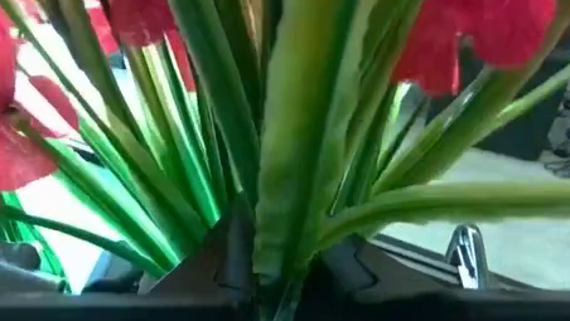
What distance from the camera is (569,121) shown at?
256.3 centimetres

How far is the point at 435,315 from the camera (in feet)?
0.127

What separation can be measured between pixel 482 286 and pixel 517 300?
0.317 meters

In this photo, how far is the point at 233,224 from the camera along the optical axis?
0.082m

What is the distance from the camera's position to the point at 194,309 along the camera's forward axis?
0.034 metres

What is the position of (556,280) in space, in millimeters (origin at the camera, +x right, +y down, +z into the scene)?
(955, 422, 1581)

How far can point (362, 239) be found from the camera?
0.078 m

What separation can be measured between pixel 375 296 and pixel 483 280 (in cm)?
30.3

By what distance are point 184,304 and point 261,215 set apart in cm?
4.8

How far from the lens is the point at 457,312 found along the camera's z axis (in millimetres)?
37

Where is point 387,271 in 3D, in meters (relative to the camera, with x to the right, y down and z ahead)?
(0.016, 0.017, 0.067)

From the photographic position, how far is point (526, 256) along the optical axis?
65.96 inches

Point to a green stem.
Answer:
[278,214]

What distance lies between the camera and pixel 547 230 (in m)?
1.822
